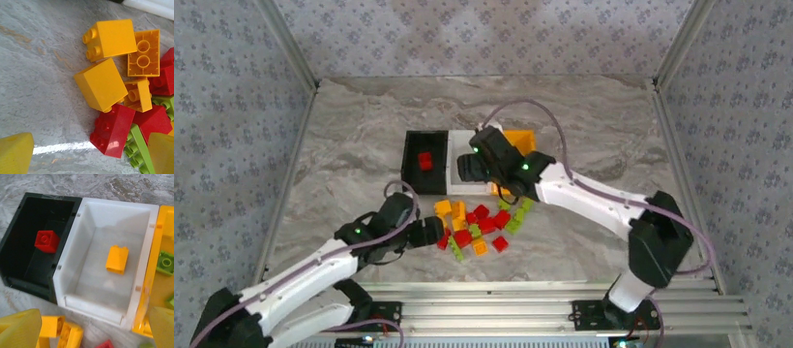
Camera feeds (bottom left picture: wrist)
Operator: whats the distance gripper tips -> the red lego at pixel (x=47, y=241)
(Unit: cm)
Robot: Around 21.2 centimetres
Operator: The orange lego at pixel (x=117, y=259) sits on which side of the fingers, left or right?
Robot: Right
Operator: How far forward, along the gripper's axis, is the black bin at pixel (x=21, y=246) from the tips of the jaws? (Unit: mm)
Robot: Around 192 millimetres
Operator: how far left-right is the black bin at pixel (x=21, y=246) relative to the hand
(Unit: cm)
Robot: Left 14.3 centimetres
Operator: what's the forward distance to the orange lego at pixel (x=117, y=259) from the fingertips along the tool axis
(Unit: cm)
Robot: Around 14.4 centimetres
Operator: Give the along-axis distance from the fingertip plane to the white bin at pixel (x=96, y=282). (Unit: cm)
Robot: Around 15.2 centimetres
